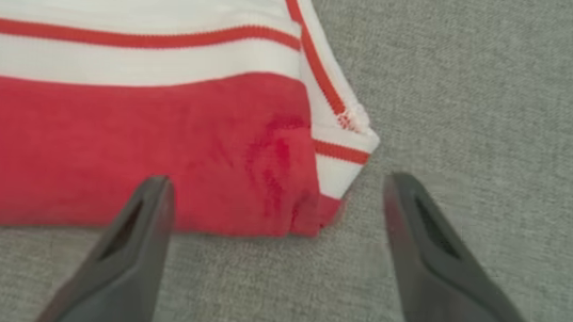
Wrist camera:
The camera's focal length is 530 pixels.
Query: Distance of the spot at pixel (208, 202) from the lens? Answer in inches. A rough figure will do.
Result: 5 inches
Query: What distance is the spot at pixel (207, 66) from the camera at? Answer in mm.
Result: 130 millimetres
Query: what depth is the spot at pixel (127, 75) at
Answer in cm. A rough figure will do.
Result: 13 centimetres
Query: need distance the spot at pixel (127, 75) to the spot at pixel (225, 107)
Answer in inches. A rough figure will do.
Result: 1 inch
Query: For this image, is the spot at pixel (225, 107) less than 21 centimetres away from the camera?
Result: Yes
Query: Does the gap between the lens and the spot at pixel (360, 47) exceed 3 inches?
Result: Yes
